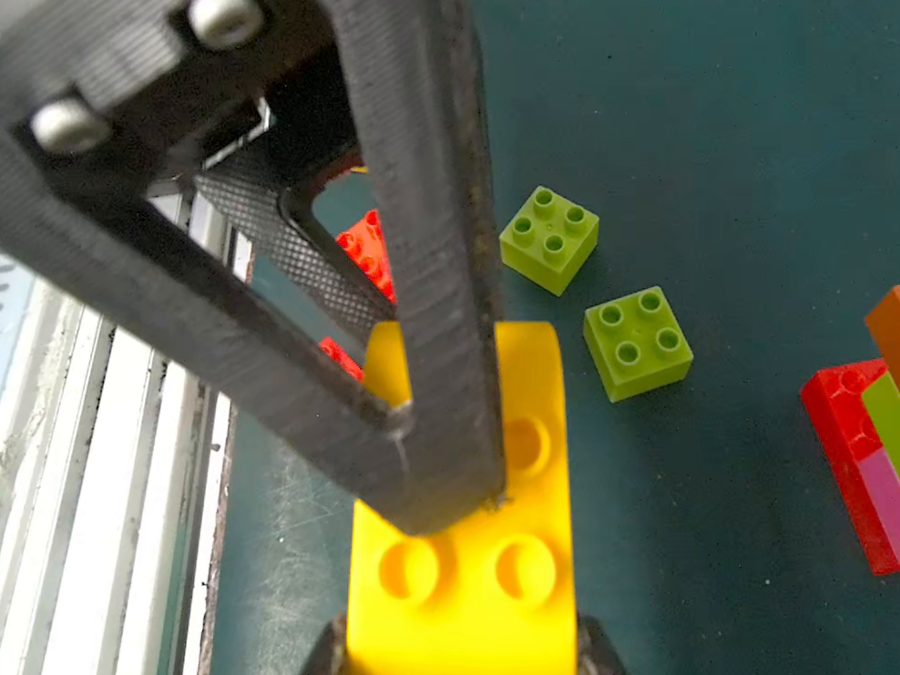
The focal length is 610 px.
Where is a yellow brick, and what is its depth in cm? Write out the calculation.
Position in the image: (465, 598)
Opposite edges: (353, 538), (570, 532)
Span in the image = sqrt((570 - 353)^2 + (538 - 532)^2) = 217 px
Real span ≈ 3.1 cm
Depth = focal length * real span / span in the image = 610 * 3.1 / 217 = 8.7 cm
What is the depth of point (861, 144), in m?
0.295
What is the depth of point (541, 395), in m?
0.094
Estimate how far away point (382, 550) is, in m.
0.087
